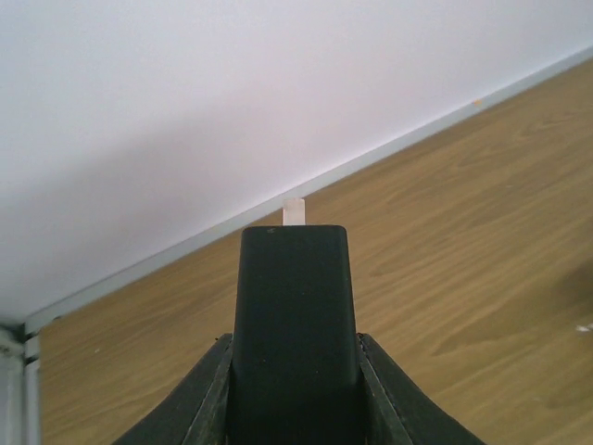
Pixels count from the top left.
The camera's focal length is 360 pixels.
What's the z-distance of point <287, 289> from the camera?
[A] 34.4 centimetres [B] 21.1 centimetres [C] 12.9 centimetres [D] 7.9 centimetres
D
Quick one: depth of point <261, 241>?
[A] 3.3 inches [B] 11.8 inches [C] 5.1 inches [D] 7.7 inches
A
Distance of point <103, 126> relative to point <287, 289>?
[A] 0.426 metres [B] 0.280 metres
B
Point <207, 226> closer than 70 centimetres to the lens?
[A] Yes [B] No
A
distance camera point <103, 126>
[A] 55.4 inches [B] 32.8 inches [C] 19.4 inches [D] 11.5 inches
D
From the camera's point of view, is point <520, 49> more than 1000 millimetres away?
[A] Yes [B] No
B
